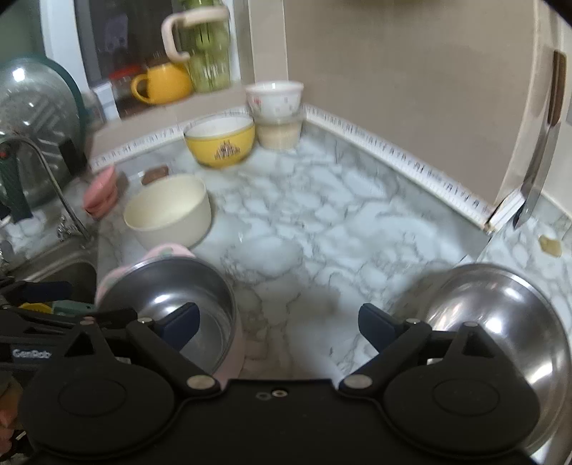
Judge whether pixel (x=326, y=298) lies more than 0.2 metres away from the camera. Yes.
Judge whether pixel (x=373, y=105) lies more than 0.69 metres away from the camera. No.
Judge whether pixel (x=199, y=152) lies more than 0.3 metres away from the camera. Yes.
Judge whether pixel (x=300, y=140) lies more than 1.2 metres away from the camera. No.
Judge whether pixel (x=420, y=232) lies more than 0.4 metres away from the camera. No.
